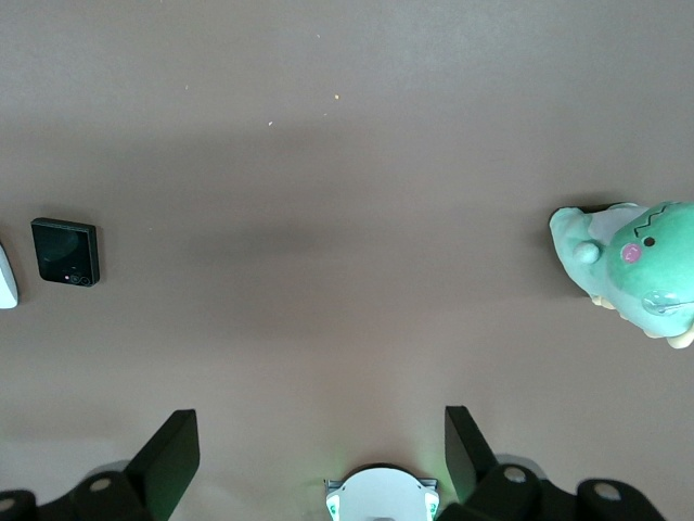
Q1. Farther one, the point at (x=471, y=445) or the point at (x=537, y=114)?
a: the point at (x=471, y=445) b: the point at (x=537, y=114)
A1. b

